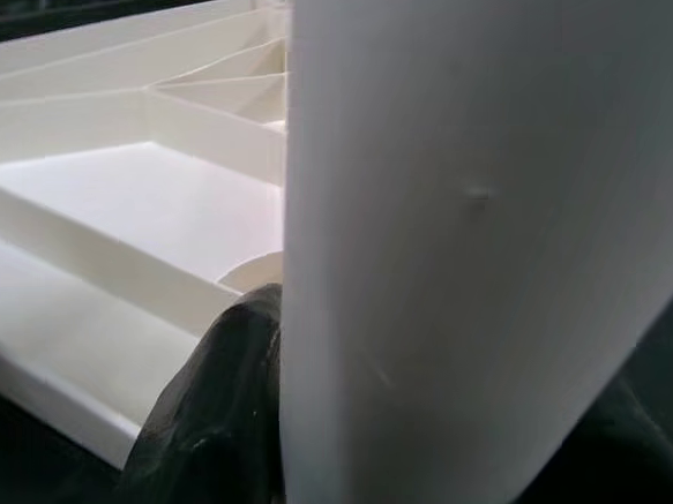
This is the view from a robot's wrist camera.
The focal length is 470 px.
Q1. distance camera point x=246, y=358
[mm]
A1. 64 millimetres.

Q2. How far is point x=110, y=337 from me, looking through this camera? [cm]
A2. 15.6 centimetres.

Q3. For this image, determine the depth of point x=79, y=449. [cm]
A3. 13.4 centimetres.

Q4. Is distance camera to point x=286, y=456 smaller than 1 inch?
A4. No.

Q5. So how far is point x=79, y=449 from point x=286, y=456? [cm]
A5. 10.2 centimetres.

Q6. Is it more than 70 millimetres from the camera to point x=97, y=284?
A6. Yes.

